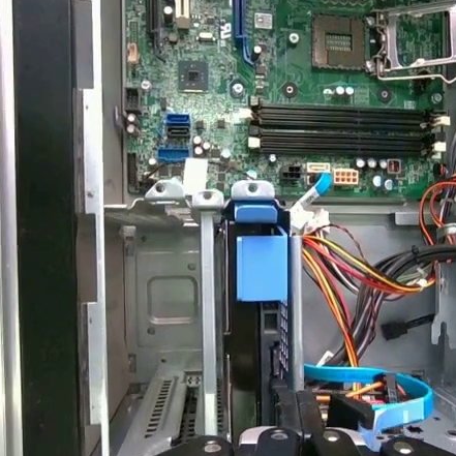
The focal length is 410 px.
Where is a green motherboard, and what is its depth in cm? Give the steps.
Pixel: (193, 68)
Edge pixels: (125, 97), (442, 97)
Size in pixels = 442 - 125 = 317 px
Physical size ≈ 24.0 cm
Distance = focal length · physical size / size in pixels = 410 · 24.0 / 317 = 31.0 cm
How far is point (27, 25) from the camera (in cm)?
13.5
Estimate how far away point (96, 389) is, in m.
0.146
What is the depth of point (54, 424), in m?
0.139
